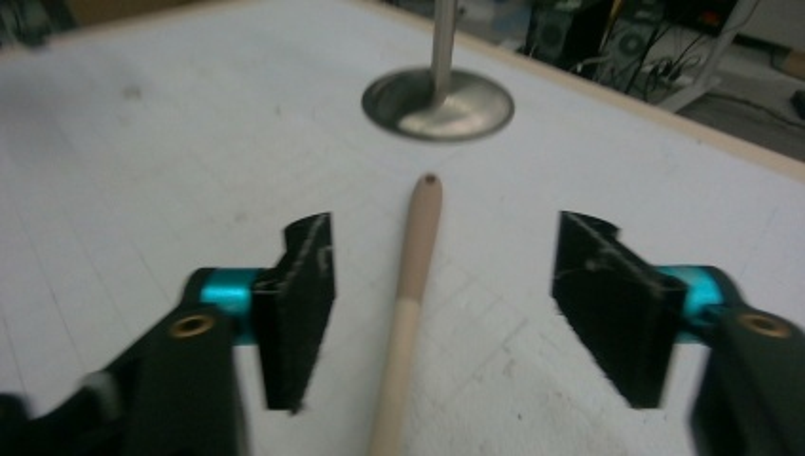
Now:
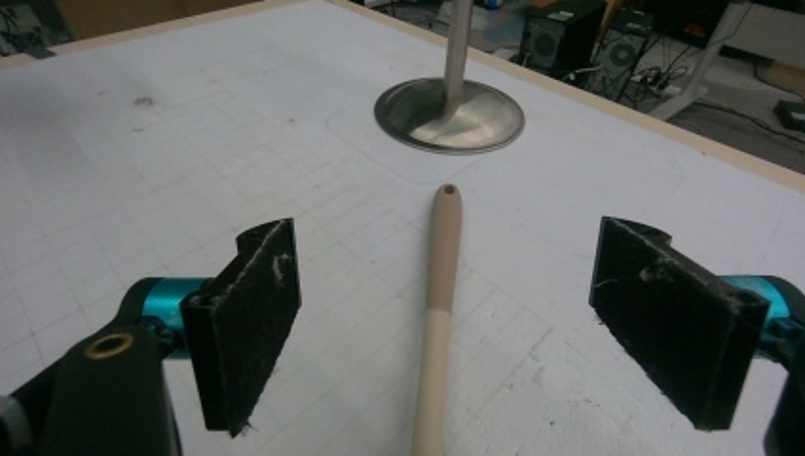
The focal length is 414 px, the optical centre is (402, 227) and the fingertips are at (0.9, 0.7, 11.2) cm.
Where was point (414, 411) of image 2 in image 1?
[375, 402]
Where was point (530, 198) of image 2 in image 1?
[514, 188]
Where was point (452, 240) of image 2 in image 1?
[428, 230]
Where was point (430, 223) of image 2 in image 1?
[407, 213]
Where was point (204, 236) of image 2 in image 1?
[181, 225]
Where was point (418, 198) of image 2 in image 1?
[399, 188]
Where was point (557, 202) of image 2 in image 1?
[542, 192]
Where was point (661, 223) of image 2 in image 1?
[644, 213]
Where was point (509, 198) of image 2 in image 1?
[493, 188]
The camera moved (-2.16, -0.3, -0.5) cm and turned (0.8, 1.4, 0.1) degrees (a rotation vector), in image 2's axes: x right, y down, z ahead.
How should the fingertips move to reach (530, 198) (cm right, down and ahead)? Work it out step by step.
Same point in image 1: (514, 188)
Lens distortion: small
Without the rotation = (514, 188) rotated by (-0.8, -1.4, -0.1) degrees = (503, 194)
Parallax in x = 503 − 530 = -27 px
Pixels from centre = 503 − 402 = 101 px
Depth = (focal length × move right − pixels from centre × move ahead) / parallax = (414 × (-2.16) − 101 × (-0.5)) / (-27) = (-894.24 − (-50.5)) / (-27) = -843.74 / (-27) = 31.2 cm
Right of the camera = (x − centre x) × depth / focal length = (530 − 402) × 31.2 / 414 = 9.6 cm
Down from the camera = (y − centre y) × depth / focal length = (198 − 227) × 31.2 / 414 = -2.2 cm
Offset = (right, down, depth) − fingertips = (9.6, -2.2, 31.2) − (0.9, 0.7, 11.2) = (8.7, -2.9, 20.0) cm
Between the fingers? no
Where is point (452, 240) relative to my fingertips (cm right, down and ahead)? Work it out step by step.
Same point in image 1: (428, 230)
Lens distortion: small
Without the rotation = (428, 230) rotated by (-0.8, -1.4, -0.1) degrees = (418, 236)
Parallax in x = 418 − 452 = -34 px
Pixels from centre = 418 − 402 = 16 px
Depth = (focal length × move right − pixels from centre × move ahead) / parallax = (414 × (-2.16) − 16 × (-0.5)) / (-34) = (-894.24 − (-8)) / (-34) = -886.24 / (-34) = 26.1 cm
Right of the camera = (x − centre x) × depth / focal length = (452 − 402) × 26.1 / 414 = 3.2 cm
Down from the camera = (y − centre y) × depth / focal length = (240 − 227) × 26.1 / 414 = 0.8 cm
Offset = (right, down, depth) − fingertips = (3.2, 0.8, 26.1) − (0.9, 0.7, 11.2) = (2.3, 0.1, 14.9) cm
Between the fingers? no
